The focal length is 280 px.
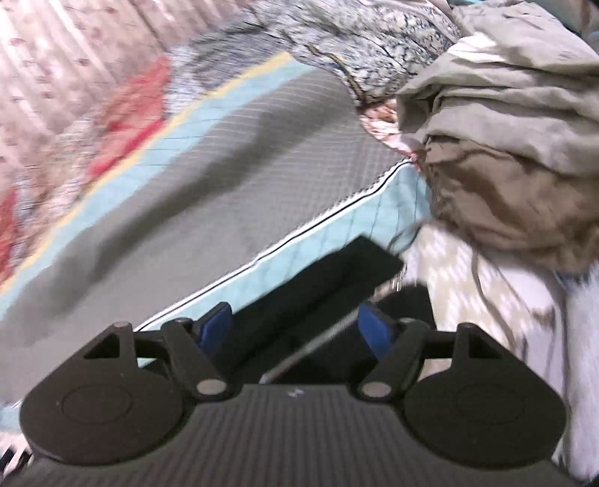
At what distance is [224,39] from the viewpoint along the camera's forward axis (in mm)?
543

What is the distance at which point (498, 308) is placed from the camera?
0.179 m

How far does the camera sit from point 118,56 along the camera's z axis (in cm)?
63.9

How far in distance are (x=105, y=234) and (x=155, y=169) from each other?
12.6 centimetres

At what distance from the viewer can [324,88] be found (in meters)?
0.318

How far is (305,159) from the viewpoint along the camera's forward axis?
340 mm

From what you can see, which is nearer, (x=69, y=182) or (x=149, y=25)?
(x=69, y=182)

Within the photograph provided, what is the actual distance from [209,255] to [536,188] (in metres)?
0.331

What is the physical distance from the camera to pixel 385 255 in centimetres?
24.4

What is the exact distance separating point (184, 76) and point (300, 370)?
23.00 inches

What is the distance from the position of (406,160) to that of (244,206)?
20.1 cm

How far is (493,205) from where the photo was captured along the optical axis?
0.169 meters

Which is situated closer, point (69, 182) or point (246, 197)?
point (246, 197)

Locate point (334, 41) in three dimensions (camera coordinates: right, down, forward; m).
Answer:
(0.059, -0.338, 0.373)

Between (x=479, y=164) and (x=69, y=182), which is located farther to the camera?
(x=69, y=182)

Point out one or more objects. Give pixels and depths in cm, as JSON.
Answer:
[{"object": "black pants", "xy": [337, 277], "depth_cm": 24.9}]

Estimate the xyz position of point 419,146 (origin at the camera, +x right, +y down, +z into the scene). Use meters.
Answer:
(0.136, -0.112, 0.284)

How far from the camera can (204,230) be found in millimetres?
348
